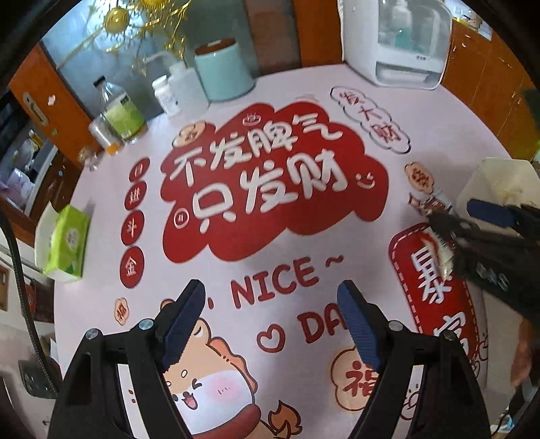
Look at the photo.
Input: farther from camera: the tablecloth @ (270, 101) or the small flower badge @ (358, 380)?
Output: the tablecloth
